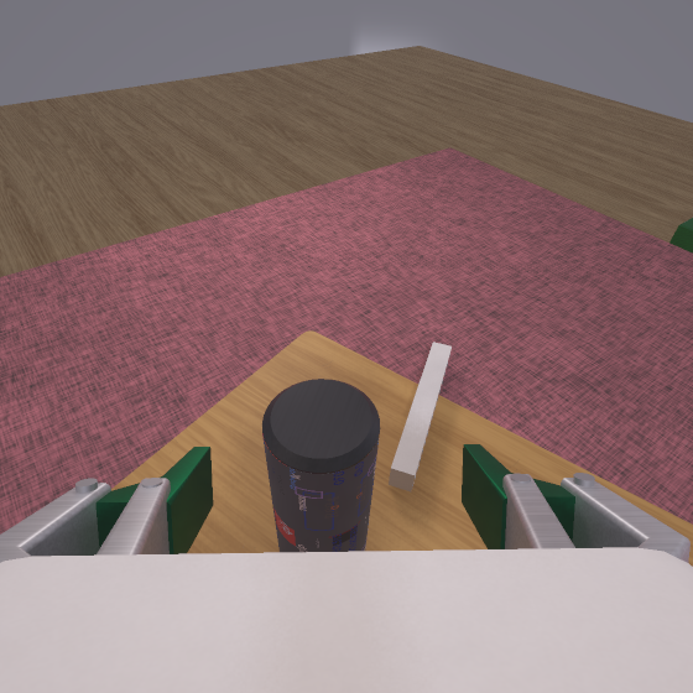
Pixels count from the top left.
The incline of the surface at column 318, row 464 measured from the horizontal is 43 degrees.
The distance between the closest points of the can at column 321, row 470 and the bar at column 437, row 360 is 3.9 centimeters.
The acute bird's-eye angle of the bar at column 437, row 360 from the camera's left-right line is 70 degrees.
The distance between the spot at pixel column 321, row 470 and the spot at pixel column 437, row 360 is 22.9 centimeters.
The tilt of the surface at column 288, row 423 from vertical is 90 degrees.
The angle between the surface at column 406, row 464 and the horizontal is 1 degree.
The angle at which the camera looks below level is 43 degrees.
